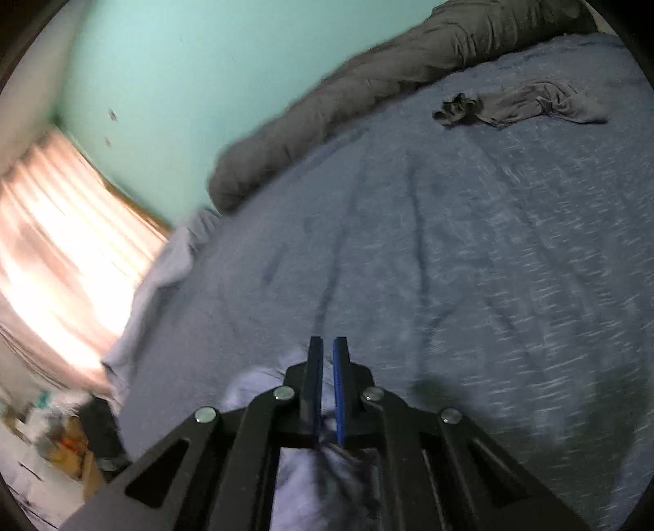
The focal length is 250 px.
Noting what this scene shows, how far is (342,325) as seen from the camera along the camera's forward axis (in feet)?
0.78

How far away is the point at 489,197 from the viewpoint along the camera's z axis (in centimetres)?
19.7

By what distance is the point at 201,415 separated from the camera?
6.5cm

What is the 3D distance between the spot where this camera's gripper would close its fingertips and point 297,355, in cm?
13.0

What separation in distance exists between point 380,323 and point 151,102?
1.67m

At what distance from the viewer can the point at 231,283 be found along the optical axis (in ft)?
1.74

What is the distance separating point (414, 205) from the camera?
270mm

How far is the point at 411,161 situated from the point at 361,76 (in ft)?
1.63

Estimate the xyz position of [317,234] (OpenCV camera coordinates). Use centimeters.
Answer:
(-1.4, -7.1, 38.9)

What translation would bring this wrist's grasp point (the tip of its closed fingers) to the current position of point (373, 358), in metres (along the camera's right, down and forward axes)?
(0.037, 0.027, 0.063)

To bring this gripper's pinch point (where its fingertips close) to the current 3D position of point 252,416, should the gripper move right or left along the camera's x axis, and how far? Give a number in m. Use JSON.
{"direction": "left", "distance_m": 0.024}

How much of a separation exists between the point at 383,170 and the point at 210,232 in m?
1.15

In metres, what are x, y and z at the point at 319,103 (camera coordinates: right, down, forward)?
(-0.022, -0.583, 0.676)

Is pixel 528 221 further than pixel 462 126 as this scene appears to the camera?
No

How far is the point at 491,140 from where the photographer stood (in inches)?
9.37

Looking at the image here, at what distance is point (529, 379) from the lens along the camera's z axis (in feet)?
0.34

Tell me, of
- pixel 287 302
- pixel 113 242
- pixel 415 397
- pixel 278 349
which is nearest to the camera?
pixel 415 397

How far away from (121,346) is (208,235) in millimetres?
753

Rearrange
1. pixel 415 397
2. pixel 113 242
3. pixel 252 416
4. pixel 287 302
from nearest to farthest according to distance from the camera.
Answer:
pixel 252 416 < pixel 415 397 < pixel 287 302 < pixel 113 242

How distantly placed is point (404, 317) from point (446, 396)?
0.08 m

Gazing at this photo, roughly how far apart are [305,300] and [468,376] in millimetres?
208

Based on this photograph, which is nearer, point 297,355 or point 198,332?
point 297,355

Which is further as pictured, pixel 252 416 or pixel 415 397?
pixel 415 397

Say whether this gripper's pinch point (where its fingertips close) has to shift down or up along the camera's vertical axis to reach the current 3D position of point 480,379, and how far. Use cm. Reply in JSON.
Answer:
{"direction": "down", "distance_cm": 2.6}

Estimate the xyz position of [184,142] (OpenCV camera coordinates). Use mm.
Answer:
(-834, -813, 1140)

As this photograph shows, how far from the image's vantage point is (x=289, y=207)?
576 mm

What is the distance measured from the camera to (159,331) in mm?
800
